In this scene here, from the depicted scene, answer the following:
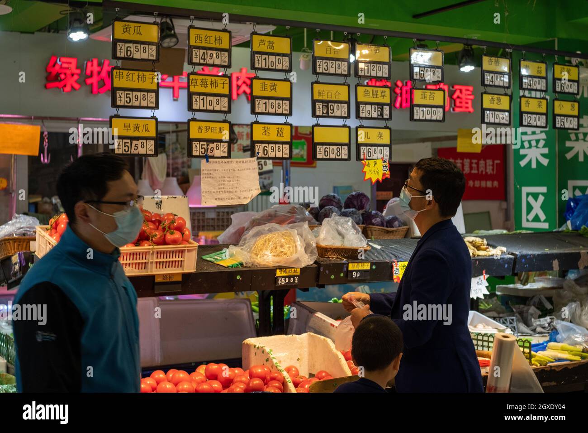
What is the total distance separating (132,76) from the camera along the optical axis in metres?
4.86

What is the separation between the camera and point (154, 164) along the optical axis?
26.2 ft

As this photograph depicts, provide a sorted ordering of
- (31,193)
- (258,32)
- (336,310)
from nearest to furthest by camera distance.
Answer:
(336,310), (258,32), (31,193)

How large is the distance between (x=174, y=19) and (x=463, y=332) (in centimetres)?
389

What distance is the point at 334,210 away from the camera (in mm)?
4895

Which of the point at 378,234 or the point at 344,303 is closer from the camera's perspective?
the point at 344,303

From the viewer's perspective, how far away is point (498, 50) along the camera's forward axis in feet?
31.7

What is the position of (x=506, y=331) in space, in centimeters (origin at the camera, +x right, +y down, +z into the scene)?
(161, 87, 453)

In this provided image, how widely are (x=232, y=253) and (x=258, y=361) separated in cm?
69

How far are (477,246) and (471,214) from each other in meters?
6.23

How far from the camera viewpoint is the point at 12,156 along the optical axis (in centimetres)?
716

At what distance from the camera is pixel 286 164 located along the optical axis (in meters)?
8.83

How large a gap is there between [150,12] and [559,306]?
441 centimetres

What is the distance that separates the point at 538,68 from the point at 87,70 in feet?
16.3

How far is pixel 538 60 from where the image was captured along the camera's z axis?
779cm

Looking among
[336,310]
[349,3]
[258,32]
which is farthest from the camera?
[349,3]

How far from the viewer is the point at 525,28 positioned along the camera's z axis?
7.49m

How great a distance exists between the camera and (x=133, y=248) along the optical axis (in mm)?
3191

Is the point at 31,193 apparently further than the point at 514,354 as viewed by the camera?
Yes

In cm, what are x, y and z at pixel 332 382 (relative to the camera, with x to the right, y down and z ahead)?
(21, 90, 325)

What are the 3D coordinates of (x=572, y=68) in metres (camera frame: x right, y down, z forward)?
(3.22, -1.71, 6.91)
